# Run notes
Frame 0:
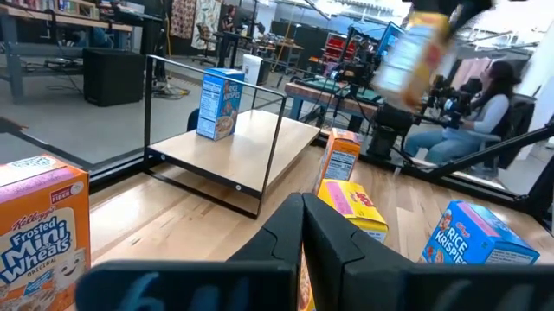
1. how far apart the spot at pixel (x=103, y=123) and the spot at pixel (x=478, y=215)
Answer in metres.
3.1 metres
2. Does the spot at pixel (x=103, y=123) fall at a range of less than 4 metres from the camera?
Yes
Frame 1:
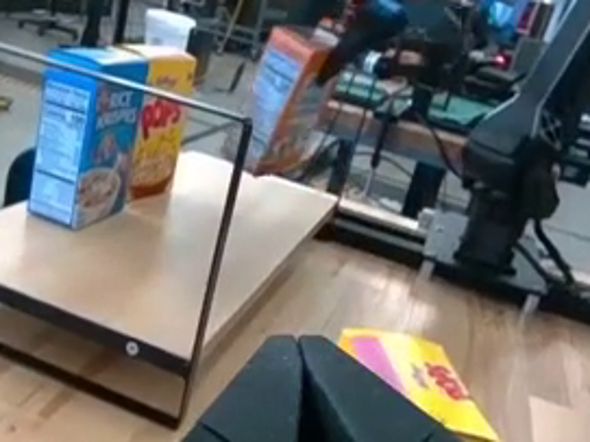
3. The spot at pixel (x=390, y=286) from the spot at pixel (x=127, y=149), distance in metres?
0.3 metres
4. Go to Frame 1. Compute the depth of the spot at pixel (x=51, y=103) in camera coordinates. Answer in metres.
0.5 metres
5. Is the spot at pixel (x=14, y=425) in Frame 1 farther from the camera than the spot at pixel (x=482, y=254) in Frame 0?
Yes
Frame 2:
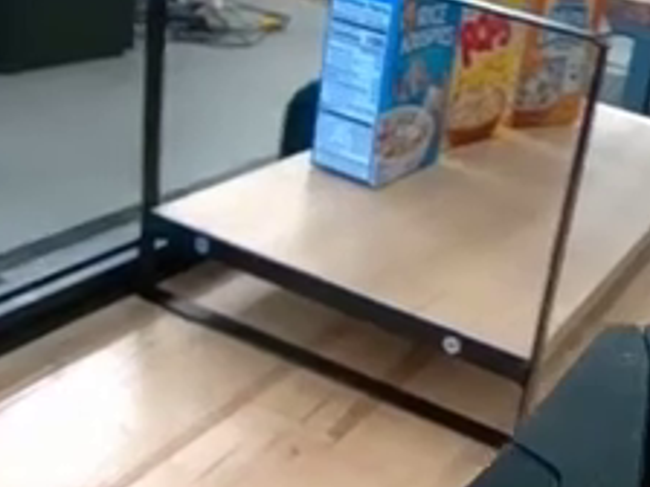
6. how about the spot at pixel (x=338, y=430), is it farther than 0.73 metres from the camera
No
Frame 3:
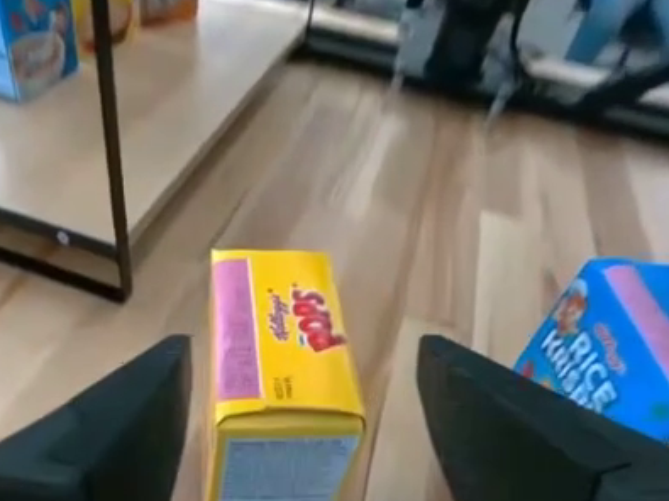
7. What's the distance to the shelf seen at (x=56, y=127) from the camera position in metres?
0.4 metres
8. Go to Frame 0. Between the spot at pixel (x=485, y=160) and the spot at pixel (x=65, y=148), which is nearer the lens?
The spot at pixel (x=485, y=160)
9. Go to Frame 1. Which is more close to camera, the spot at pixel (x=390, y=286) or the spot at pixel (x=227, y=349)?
The spot at pixel (x=227, y=349)
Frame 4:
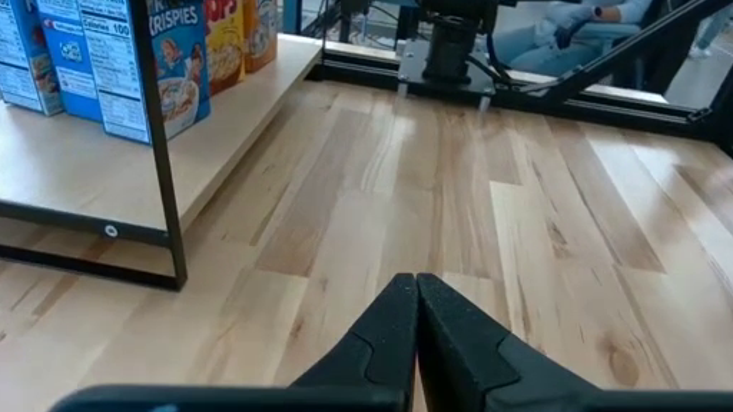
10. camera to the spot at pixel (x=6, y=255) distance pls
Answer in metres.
0.3 metres
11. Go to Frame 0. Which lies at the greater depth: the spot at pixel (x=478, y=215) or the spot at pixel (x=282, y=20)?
The spot at pixel (x=282, y=20)
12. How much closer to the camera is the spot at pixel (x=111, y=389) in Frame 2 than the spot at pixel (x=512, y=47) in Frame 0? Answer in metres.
3.1 metres
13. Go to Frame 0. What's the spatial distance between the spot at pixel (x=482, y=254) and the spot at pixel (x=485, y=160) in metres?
0.5 metres
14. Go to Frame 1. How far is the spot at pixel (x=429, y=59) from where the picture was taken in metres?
1.9 metres
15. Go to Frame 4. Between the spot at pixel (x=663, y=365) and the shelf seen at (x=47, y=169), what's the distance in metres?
0.4 metres
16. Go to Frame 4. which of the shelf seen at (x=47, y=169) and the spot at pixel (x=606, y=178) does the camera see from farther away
The spot at pixel (x=606, y=178)
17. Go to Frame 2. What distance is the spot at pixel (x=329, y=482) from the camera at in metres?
0.4 metres
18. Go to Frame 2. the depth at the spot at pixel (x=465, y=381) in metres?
0.4 metres
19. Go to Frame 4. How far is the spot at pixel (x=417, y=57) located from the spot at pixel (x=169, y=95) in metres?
0.4 metres
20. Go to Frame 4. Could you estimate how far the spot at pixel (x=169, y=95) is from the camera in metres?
0.3 metres
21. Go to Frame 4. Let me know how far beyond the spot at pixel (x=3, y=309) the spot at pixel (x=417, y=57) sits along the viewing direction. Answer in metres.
0.4 metres
